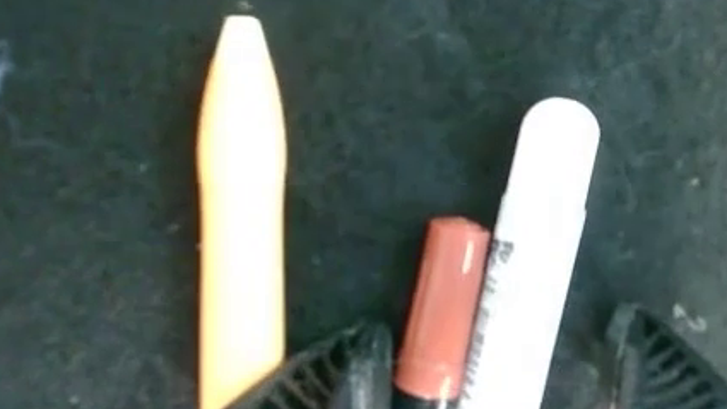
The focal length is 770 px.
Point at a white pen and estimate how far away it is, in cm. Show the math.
Position in the image: (539, 218)
Edges: (468, 355), (547, 371)
Size in pixels = sqrt((547 - 468)**2 + (371 - 355)**2) = 81 px
Real size ~ 1.4 cm
Distance from the camera = focal length * real size / size in pixels = 770 * 1.4 / 81 = 13.3 cm
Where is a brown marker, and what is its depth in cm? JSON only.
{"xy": [430, 368], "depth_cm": 13.0}
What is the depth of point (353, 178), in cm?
13.2
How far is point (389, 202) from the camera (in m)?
0.134
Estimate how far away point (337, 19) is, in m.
0.126
